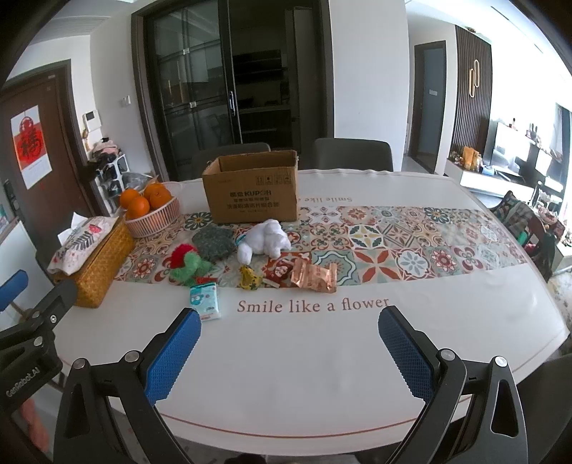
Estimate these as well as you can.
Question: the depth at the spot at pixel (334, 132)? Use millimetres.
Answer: 1484

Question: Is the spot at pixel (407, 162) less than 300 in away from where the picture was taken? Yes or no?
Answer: yes

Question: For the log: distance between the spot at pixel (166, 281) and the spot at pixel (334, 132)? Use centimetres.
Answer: 153.1

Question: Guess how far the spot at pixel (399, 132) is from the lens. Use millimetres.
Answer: 1429

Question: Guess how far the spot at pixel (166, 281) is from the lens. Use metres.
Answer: 0.438

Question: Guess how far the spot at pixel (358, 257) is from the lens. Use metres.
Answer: 0.464

